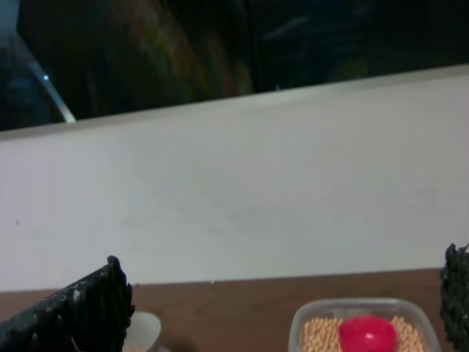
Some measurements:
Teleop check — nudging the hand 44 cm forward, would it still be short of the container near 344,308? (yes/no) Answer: No
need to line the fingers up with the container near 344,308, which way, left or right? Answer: Right
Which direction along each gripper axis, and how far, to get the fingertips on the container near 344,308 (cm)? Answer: Right: 8.7 cm, down: 26.5 cm, forward: 23.6 cm
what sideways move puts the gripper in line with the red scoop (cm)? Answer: Right: 10.5 cm
